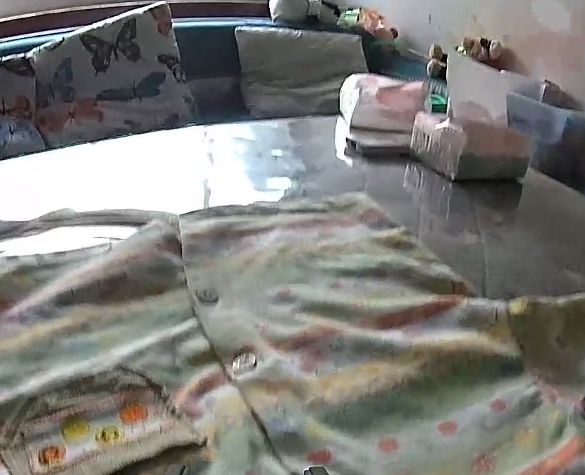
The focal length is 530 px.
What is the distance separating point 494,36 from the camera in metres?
2.096

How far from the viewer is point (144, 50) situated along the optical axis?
1887 millimetres

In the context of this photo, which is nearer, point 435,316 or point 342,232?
point 435,316

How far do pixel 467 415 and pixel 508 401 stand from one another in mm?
29

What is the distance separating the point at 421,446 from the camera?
0.214 meters

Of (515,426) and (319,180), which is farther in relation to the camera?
(319,180)

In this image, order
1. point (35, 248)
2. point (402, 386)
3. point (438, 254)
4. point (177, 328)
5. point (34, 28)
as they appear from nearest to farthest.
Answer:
point (402, 386)
point (177, 328)
point (35, 248)
point (438, 254)
point (34, 28)

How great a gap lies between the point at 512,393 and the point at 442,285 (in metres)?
0.098

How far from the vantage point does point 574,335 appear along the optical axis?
0.311 meters

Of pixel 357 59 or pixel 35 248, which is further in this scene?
pixel 357 59

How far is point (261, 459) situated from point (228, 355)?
0.260ft

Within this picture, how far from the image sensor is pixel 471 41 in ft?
6.889

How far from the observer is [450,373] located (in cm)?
25.8

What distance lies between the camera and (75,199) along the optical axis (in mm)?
442

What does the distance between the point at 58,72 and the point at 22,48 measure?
0.717ft

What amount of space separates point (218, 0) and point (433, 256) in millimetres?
2543

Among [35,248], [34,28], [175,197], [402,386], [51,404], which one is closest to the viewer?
[51,404]

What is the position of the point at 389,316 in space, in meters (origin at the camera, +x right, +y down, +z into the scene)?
(0.057, 0.045, 0.301)

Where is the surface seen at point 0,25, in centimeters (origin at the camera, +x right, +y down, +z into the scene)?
(-123.6, -101.2, 191.5)

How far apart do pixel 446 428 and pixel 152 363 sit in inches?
5.89

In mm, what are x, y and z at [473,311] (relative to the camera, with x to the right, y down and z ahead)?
(112, 42, 305)

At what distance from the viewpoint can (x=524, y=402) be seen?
0.245 meters

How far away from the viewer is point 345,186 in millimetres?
505
